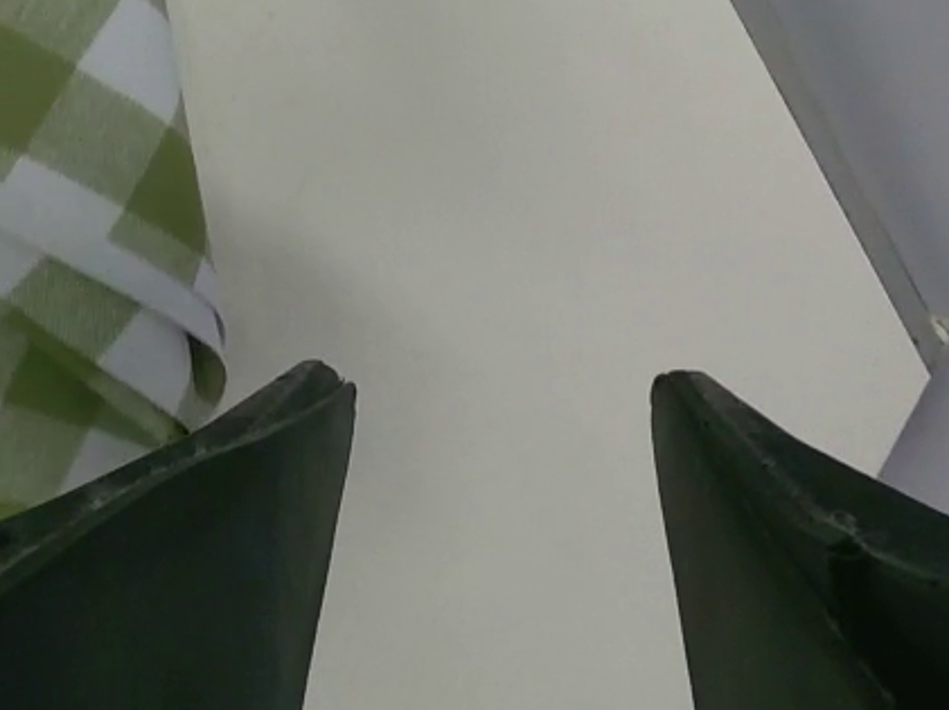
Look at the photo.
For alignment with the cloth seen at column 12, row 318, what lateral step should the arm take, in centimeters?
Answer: left 12.3 centimeters
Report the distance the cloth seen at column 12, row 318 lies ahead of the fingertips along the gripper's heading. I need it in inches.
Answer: 1.9 inches
